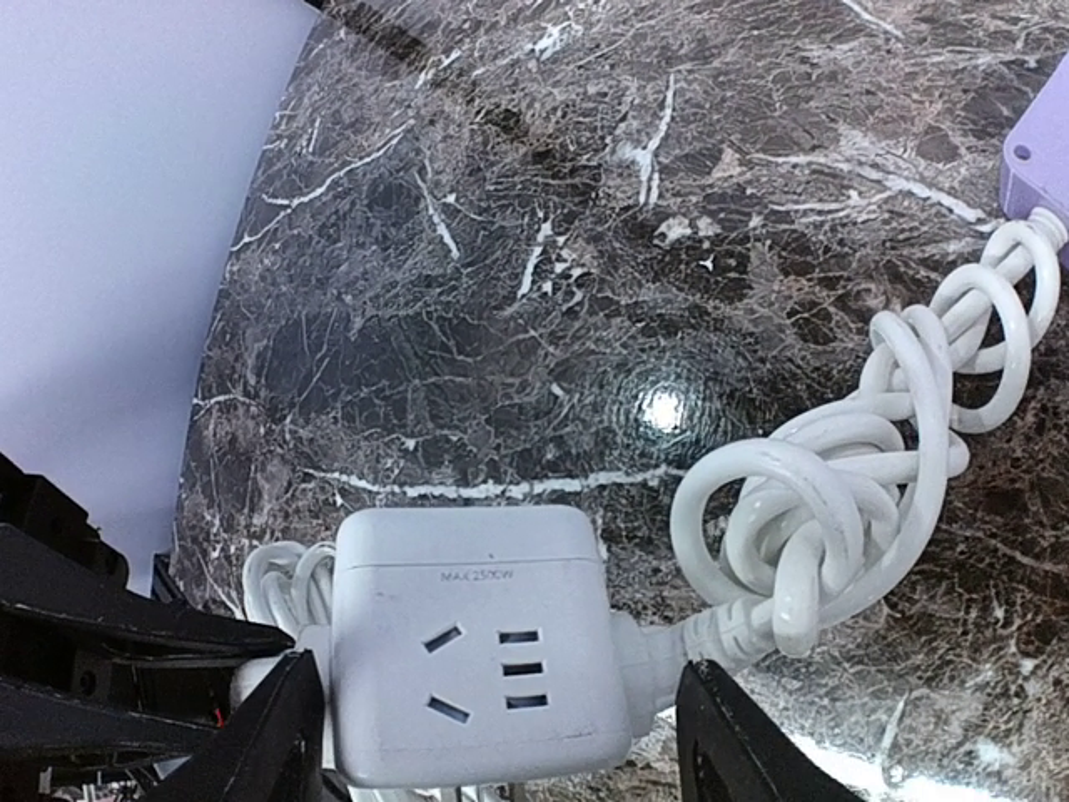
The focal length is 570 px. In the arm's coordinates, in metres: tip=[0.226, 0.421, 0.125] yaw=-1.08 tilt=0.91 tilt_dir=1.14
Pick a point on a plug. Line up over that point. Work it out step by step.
Plug: pixel (476, 675)
Going straight down, the gripper lands at: (520, 693)
Offset right in the picture ≈ -0.006 m
Offset up in the picture ≈ 0.003 m
Picture right, in the arm's axes = (cos(yaw), sin(yaw)) = (cos(-1.08), sin(-1.08)) = (0.471, -0.882)
Picture up, in the arm's axes = (-sin(yaw), cos(yaw)) = (0.882, 0.471)
Move = offset right × picture right + offset up × picture up = -0.006 × (0.471, -0.882) + 0.003 × (0.882, 0.471) = (0.000, 0.007) m
New position = tip + move = (0.226, 0.421) + (0.000, 0.007) = (0.226, 0.428) m
Length of the move = √(0.000² + 0.007²) = 0.007 m
Lined up already (within 0.02 m)? 0.007 < 0.02, so yes
